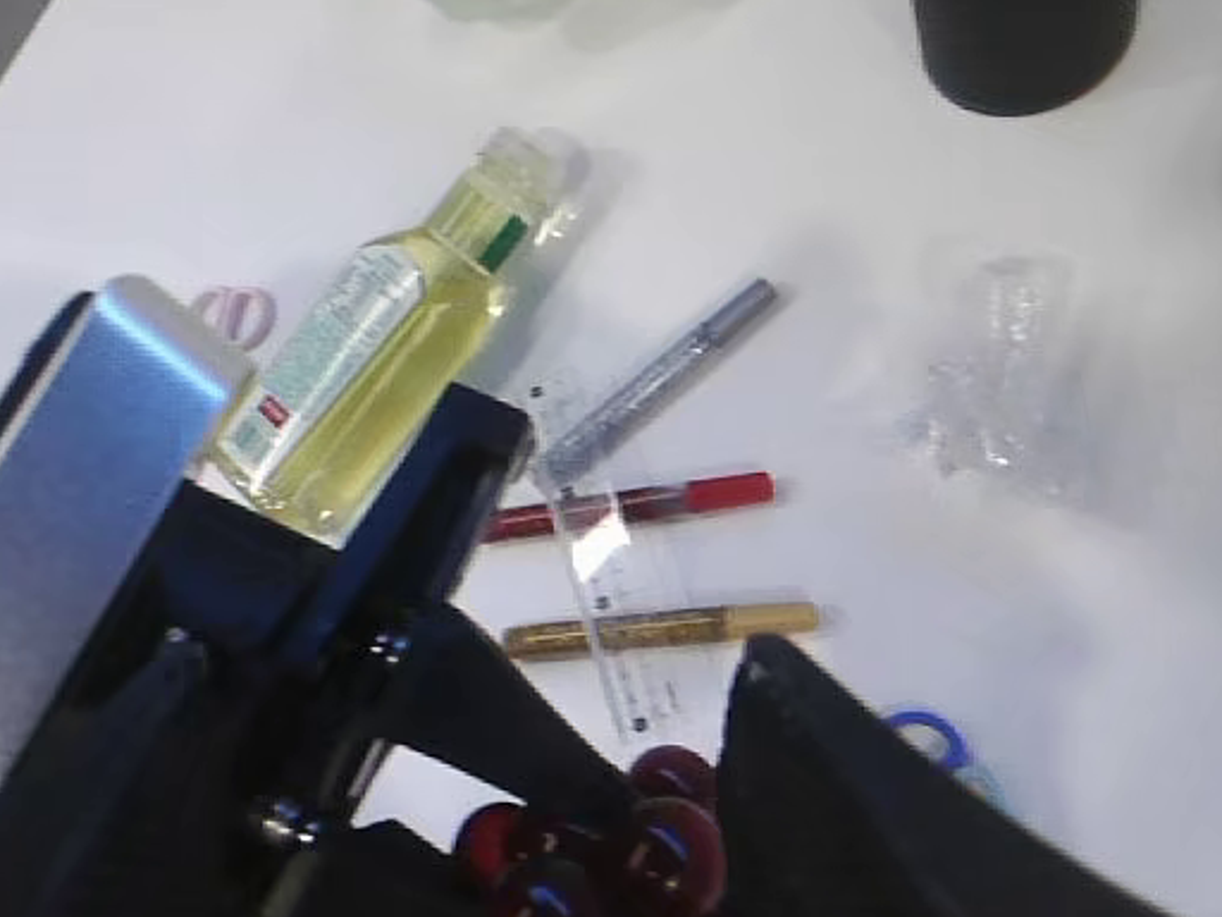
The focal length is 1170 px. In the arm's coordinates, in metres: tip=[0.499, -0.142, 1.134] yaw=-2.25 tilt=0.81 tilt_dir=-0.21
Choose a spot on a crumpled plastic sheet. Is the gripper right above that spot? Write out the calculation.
Crumpled plastic sheet: at (996, 376)
Spot straight below the gripper: (864, 728)
Gap right in the image ≈ 0.060 m
Gap up in the image ≈ 0.129 m
Image right, in the arm's axes = (cos(yaw), sin(yaw)) = (cos(-2.25), sin(-2.25)) = (-0.628, -0.778)
Image up, in the arm's axes = (-sin(yaw), cos(yaw)) = (0.778, -0.628)
Move = gap right × image right + gap up × image up = 0.060 × (-0.628, -0.778) + 0.129 × (0.778, -0.628) = (0.063, -0.128) m
Goal = tip + move = (0.499, -0.142) + (0.063, -0.128) = (0.562, -0.270) m
Distance to move = √(0.063² + (-0.128)²) = 0.143 m
Lined up (within 0.02 m)? 0.143 ≥ 0.02, so no
